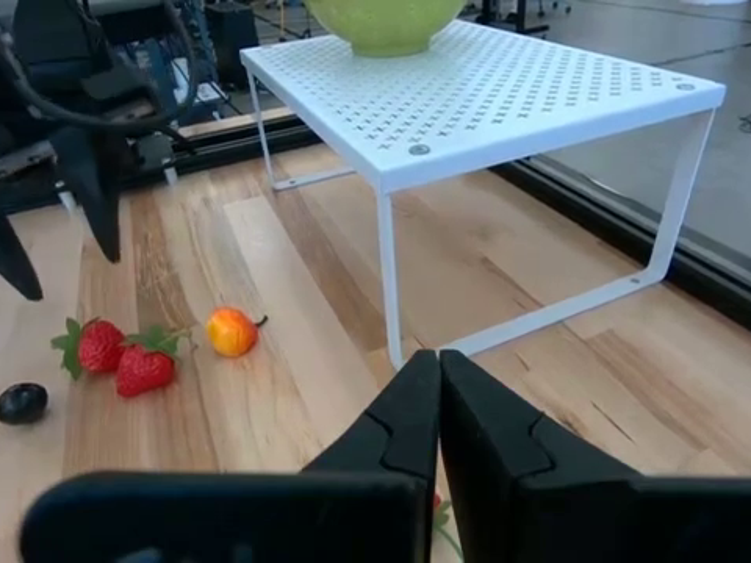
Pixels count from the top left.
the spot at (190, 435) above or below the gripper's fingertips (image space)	Below.
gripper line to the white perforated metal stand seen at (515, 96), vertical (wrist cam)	5.4 centimeters up.
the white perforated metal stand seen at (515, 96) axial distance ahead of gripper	22.4 centimeters.
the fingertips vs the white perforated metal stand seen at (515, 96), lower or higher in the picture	Lower.
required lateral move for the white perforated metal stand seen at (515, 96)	Right.
